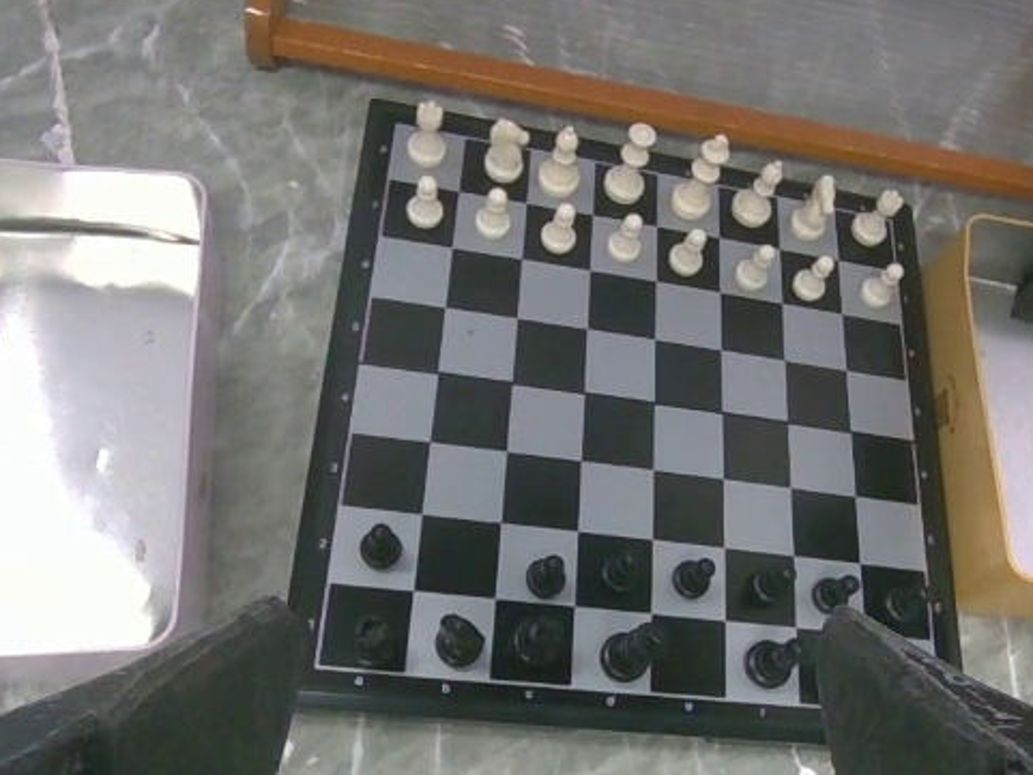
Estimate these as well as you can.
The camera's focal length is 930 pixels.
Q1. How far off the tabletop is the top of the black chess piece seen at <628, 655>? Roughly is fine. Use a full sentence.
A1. The top of the black chess piece seen at <628, 655> is 54 millimetres above the tabletop.

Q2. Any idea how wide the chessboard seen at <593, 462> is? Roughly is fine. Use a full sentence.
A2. The chessboard seen at <593, 462> is approximately 279 millimetres in width.

